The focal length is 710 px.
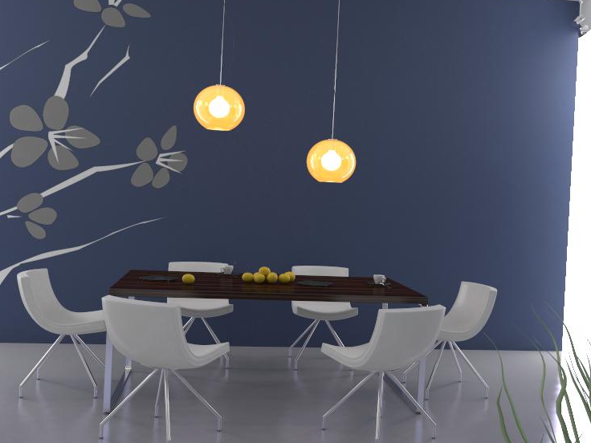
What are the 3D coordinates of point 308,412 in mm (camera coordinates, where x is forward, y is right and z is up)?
(4671, 88, -1249)

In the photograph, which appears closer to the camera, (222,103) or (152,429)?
(152,429)

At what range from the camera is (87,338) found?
6511 millimetres

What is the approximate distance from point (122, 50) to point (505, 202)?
3.88 m

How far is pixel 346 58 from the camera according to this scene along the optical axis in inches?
263

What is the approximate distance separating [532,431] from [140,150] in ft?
13.3

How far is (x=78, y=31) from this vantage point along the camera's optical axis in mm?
6404

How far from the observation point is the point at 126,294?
448 cm

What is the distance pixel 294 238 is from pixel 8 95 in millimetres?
2815

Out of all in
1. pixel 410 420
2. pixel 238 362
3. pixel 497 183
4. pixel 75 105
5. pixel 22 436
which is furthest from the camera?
pixel 497 183

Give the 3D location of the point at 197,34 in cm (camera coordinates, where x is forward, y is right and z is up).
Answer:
(652, -89, 170)

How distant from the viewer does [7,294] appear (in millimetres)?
6423

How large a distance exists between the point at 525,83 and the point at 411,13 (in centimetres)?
132

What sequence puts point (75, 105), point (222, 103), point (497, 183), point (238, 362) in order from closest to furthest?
1. point (222, 103)
2. point (238, 362)
3. point (75, 105)
4. point (497, 183)

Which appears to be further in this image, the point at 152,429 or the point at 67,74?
the point at 67,74

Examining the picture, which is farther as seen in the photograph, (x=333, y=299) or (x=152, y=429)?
(x=333, y=299)

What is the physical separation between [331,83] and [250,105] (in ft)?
2.57

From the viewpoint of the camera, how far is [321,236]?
6.71 meters

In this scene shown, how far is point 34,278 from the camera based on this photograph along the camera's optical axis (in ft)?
16.7

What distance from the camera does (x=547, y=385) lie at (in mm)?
5612

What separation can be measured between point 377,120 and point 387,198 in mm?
747

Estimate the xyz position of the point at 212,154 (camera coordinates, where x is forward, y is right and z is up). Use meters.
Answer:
(6.57, -0.76, 0.62)

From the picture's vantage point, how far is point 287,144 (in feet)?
21.8
